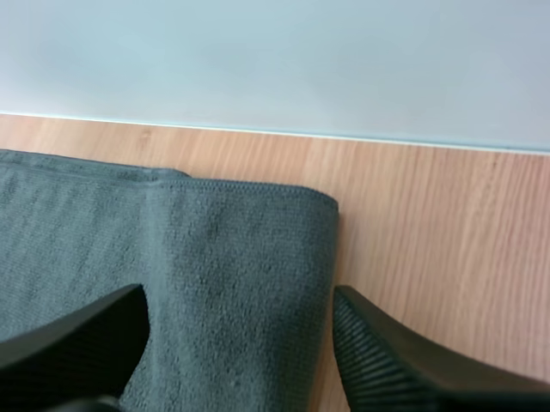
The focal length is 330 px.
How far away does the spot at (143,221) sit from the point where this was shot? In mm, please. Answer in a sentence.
Measured from the camera, the spot at (143,221) is 215 millimetres away.
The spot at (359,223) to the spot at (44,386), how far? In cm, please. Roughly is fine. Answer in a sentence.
The actual distance between the spot at (359,223) and the spot at (44,386) is close to 13 centimetres.
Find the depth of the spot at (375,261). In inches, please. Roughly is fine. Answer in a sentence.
The spot at (375,261) has a depth from the camera of 6 inches.
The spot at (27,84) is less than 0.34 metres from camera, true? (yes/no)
Yes
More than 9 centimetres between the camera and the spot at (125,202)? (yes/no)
Yes
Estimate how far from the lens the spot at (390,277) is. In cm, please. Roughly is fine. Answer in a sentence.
The camera is separated from the spot at (390,277) by 15 centimetres.
